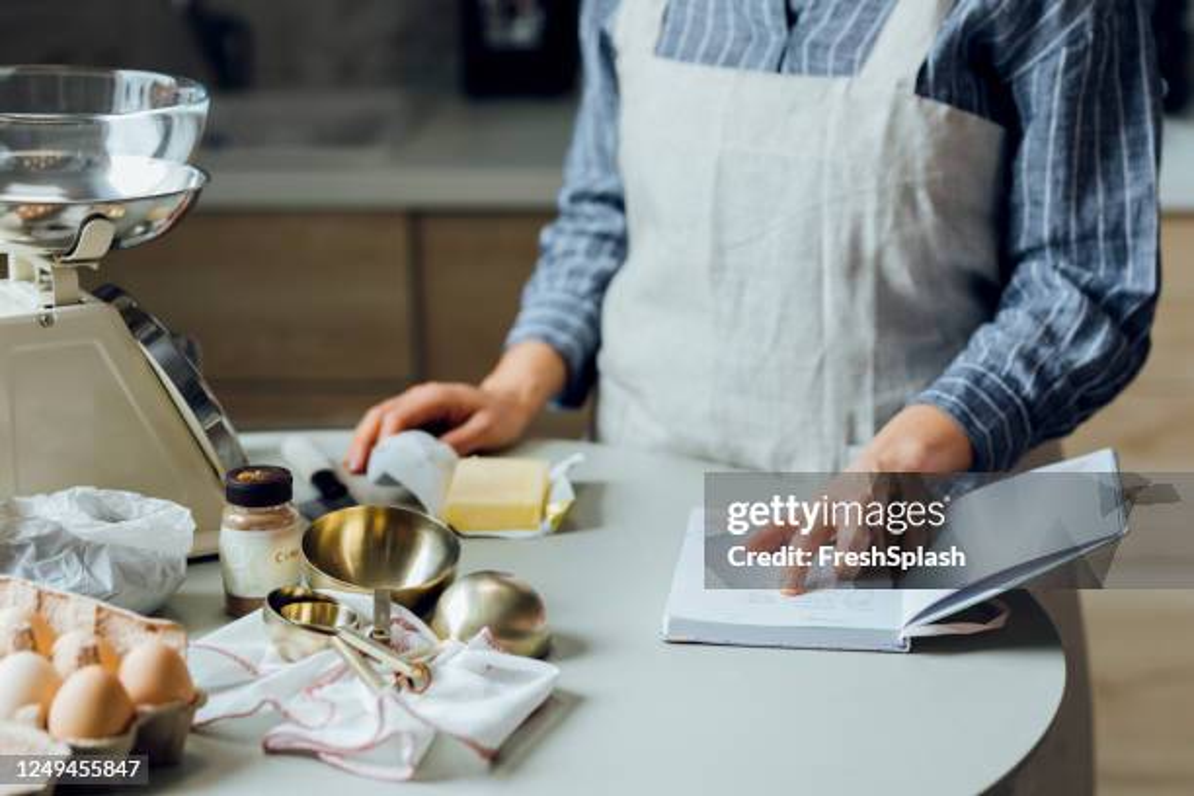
measured depth of the white cloth napkin: 1.69 metres
the open recipe book at (917, 607) to the white cloth napkin at (361, 715) straight line: 0.39 metres
width across the spice shaker jar: 0.05 metres
measured distance the butter wrapper at (437, 471) to the spice shaker jar at (258, 537): 0.28 metres
